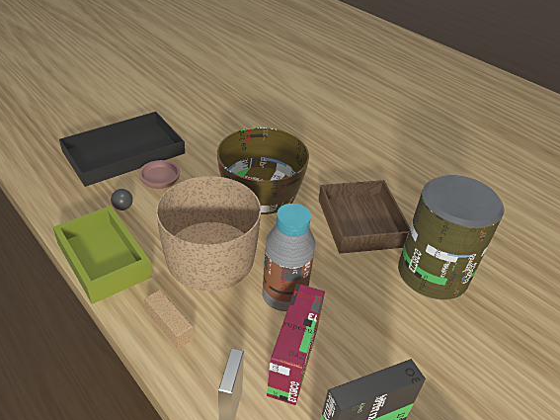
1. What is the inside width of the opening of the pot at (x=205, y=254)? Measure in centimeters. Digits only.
10.2
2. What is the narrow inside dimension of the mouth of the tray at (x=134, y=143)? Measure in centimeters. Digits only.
8.5
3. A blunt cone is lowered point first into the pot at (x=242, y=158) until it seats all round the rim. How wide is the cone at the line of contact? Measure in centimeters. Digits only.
10.5
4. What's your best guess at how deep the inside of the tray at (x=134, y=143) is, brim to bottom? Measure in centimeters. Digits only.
1.8
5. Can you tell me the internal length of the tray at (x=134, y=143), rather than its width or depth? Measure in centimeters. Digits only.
13.8
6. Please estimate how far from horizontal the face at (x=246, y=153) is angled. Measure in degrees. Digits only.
78
